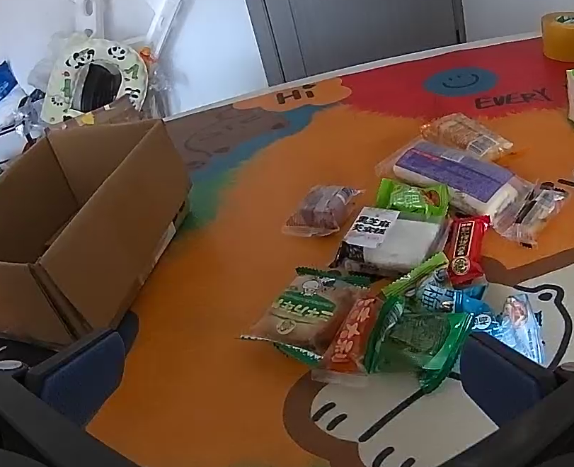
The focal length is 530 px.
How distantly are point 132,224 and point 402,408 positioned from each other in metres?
0.249

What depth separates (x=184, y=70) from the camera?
2.066m

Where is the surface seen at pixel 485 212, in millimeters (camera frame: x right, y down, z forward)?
(151, -15, 385)

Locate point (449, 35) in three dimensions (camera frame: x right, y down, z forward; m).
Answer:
(0.689, -0.835, 2.070)

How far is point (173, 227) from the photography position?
0.485 metres

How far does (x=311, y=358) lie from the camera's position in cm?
32.1

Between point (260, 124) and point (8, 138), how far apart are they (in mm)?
1734

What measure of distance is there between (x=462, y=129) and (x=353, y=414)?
0.978 ft

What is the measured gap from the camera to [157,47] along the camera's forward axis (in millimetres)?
1857

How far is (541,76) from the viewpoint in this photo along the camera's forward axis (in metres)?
0.583

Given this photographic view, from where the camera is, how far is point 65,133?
1.658ft

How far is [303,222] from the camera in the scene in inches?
17.29

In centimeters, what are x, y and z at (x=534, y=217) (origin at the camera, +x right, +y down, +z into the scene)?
(18.2, -1.1, 36.3)

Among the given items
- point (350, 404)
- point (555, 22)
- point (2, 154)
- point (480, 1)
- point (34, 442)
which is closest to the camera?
point (34, 442)

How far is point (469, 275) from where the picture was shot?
13.53 inches

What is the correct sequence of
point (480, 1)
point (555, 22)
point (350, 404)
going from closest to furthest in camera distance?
1. point (350, 404)
2. point (555, 22)
3. point (480, 1)

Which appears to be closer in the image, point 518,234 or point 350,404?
point 350,404

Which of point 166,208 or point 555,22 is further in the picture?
point 555,22

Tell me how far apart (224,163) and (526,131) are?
32.6 centimetres

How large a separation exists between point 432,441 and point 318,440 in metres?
0.065

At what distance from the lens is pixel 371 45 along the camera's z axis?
6.817 ft

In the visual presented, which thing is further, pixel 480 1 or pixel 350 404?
pixel 480 1

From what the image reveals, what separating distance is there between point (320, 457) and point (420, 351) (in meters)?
0.082
